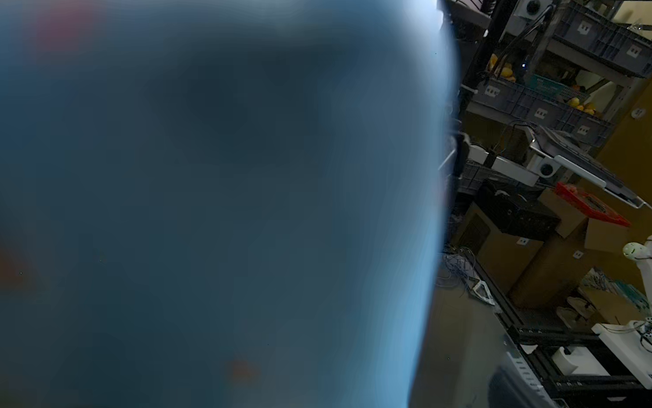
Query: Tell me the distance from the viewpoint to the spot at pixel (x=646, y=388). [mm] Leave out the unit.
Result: 597
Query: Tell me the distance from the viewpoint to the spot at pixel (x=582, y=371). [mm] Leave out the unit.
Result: 611
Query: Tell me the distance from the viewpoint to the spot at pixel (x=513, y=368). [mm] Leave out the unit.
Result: 563
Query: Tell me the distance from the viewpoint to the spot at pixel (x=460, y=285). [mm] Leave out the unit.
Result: 740
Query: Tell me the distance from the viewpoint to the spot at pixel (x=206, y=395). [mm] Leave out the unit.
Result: 88
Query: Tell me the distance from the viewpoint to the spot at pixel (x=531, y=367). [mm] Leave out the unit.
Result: 583
